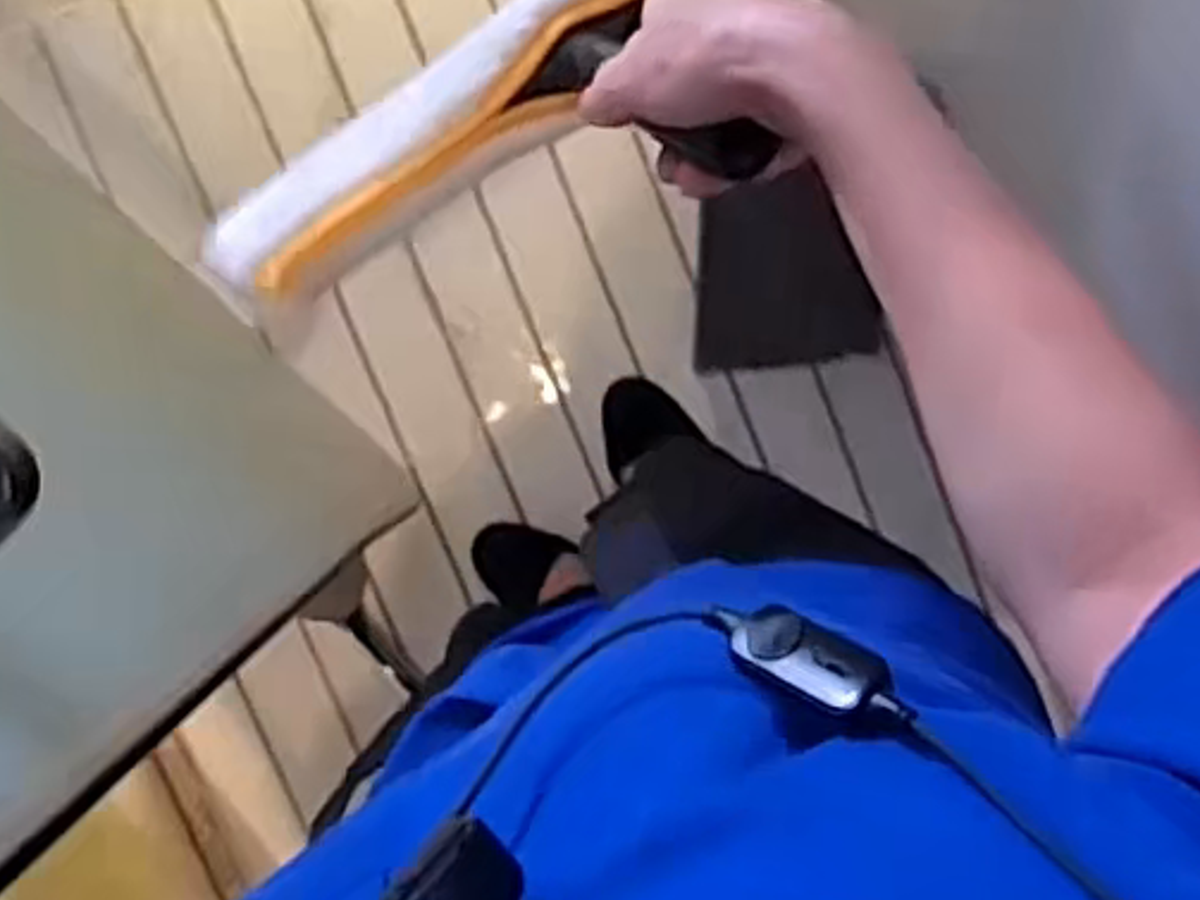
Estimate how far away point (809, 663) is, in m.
0.267
